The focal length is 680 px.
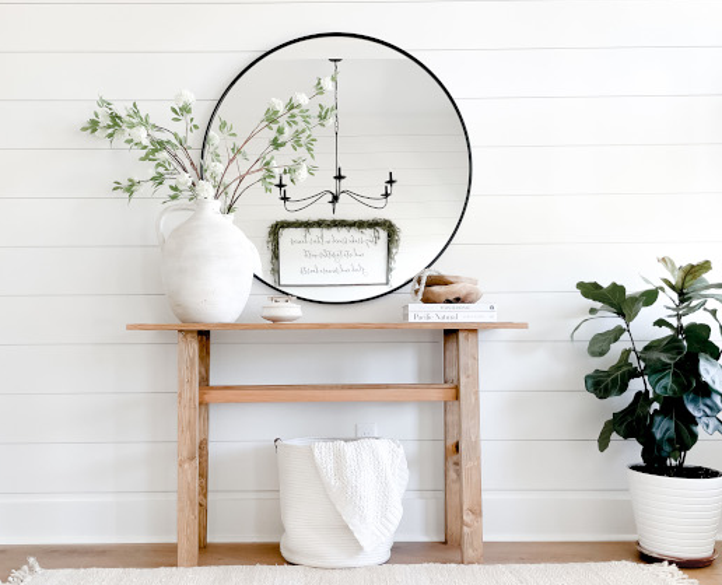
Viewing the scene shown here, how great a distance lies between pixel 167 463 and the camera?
2.18 meters

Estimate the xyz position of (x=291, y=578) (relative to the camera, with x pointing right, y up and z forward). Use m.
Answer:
(-0.18, -0.75, 1.77)

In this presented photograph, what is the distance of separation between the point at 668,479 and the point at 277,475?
1167 millimetres

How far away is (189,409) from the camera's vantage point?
6.17 feet

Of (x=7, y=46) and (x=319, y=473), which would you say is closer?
(x=319, y=473)

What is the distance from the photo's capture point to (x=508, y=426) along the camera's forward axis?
7.34ft

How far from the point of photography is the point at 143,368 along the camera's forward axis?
220 cm

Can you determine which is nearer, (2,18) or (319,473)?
(319,473)

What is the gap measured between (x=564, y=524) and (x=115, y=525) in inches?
57.0

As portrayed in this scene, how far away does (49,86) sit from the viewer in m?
2.22

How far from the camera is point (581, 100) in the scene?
7.53 feet

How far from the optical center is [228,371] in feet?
7.25

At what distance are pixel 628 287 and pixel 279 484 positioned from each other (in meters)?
1.31

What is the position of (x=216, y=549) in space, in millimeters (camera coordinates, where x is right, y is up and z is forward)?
(-448, -795, 2084)

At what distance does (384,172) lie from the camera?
224 centimetres

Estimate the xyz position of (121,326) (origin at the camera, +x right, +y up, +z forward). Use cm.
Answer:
(-78, -11, 221)

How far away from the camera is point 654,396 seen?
1958mm

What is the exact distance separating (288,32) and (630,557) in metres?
1.95

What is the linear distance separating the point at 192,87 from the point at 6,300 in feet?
3.01

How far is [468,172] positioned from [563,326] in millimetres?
593
